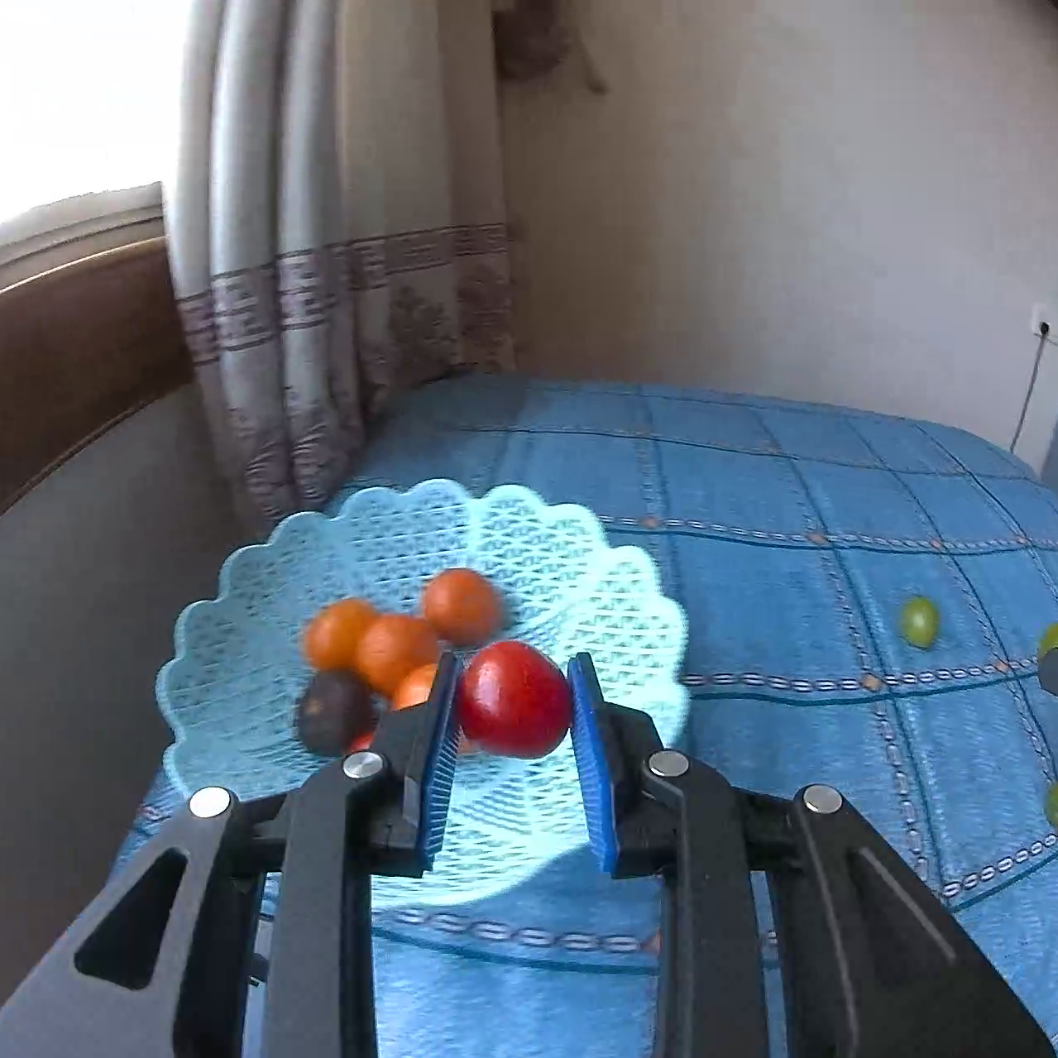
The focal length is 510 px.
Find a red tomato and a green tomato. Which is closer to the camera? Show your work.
Red tomato: at (514, 700), depth ≈ 10.6 cm
Green tomato: at (919, 618), depth ≈ 23.2 cm
Comparison: 10.6 < 23.2
Closer to the camera: red tomato
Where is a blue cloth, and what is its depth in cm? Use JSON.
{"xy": [790, 524], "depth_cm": 33.7}
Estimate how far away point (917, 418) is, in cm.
101.4
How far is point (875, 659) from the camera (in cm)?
23.8
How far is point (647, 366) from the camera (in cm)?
112.7
